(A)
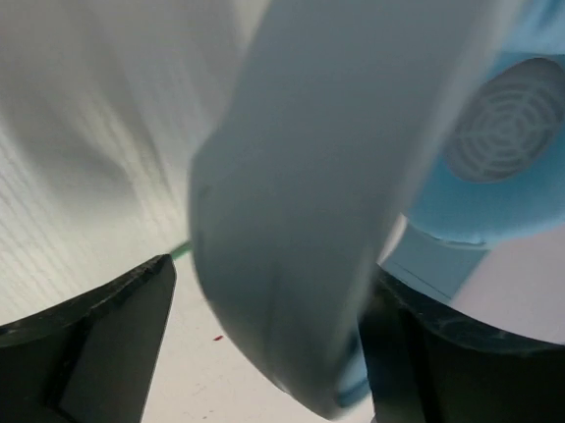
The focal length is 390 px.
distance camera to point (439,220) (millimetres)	206
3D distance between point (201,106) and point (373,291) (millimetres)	92
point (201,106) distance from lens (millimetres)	147
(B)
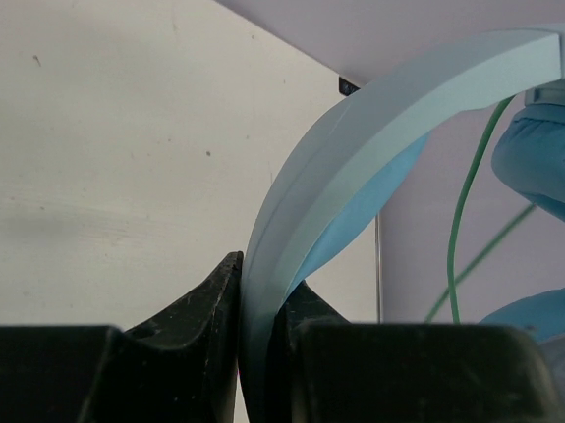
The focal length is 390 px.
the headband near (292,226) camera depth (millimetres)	87
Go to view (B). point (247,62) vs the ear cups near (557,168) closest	ear cups near (557,168)
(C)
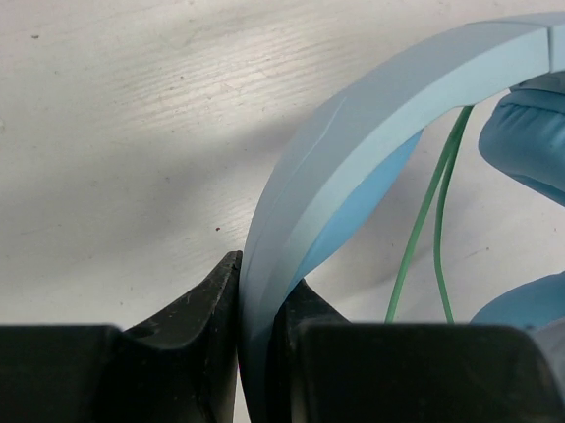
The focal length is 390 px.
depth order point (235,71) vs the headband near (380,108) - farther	point (235,71)
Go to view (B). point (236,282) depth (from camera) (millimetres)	114
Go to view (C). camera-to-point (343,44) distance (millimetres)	238
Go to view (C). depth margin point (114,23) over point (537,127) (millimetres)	86
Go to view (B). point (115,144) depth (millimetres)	410
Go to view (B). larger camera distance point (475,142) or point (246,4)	point (475,142)
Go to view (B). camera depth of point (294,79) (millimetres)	623
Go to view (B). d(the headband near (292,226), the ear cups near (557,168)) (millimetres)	83
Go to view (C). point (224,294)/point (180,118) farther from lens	point (180,118)
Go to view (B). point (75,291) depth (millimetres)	369
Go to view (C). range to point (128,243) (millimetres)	225
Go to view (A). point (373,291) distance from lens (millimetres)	115
